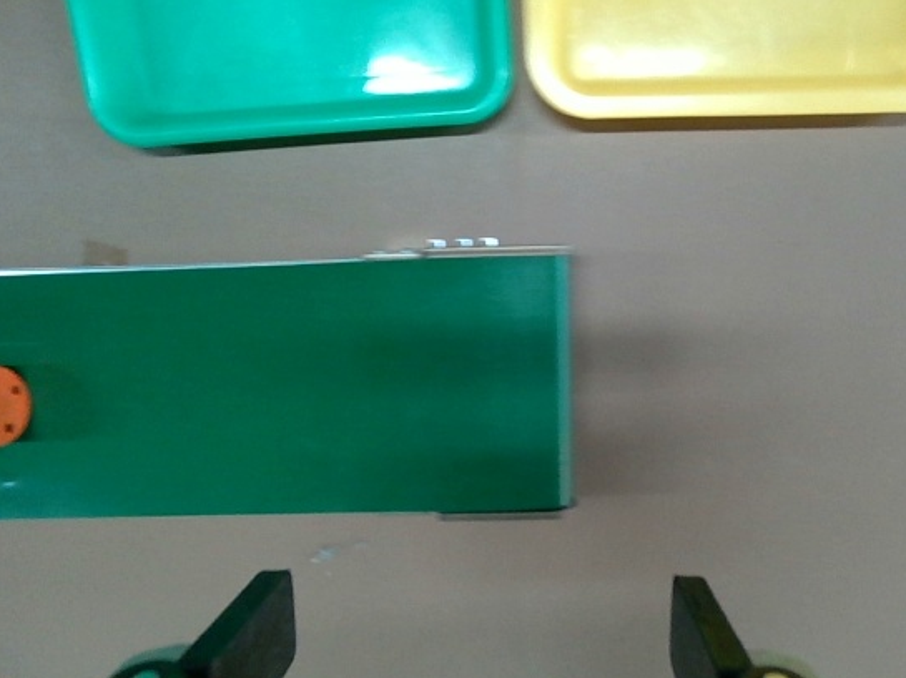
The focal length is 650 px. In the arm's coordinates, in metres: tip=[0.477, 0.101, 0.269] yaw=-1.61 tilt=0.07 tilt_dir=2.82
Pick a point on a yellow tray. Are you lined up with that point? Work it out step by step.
Yellow tray: pixel (632, 35)
Going straight down, the gripper lands at: (516, 395)
Gap right in the picture ≈ 0.072 m
Gap up in the picture ≈ 0.209 m
Picture right, in the arm's axes = (cos(yaw), sin(yaw)) = (cos(-1.61), sin(-1.61)) = (-0.039, -0.999)
Picture up, in the arm's axes = (-sin(yaw), cos(yaw)) = (0.999, -0.039)
Move = gap right * picture right + gap up * picture up = 0.072 * (-0.039, -0.999) + 0.209 * (0.999, -0.039) = (0.206, -0.080) m
New position = tip + move = (0.477, 0.101) + (0.206, -0.080) = (0.683, 0.021) m
Distance to move = sqrt(0.206^2 + (-0.080)^2) = 0.221 m
Lined up (within 0.02 m)? 0.221 >= 0.02, so no
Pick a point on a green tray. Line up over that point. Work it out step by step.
Green tray: pixel (203, 49)
Going straight down, the gripper lands at: (516, 395)
Gap right in the picture ≈ -0.191 m
Gap up in the picture ≈ 0.207 m
Picture right, in the arm's axes = (cos(yaw), sin(yaw)) = (cos(-1.61), sin(-1.61)) = (-0.039, -0.999)
Picture up, in the arm's axes = (-sin(yaw), cos(yaw)) = (0.999, -0.039)
Move = gap right * picture right + gap up * picture up = -0.191 * (-0.039, -0.999) + 0.207 * (0.999, -0.039) = (0.214, 0.183) m
New position = tip + move = (0.477, 0.101) + (0.214, 0.183) = (0.691, 0.284) m
Distance to move = sqrt(0.214^2 + 0.183^2) = 0.282 m
Lined up to begin with (within 0.02 m)? 0.282 >= 0.02, so no
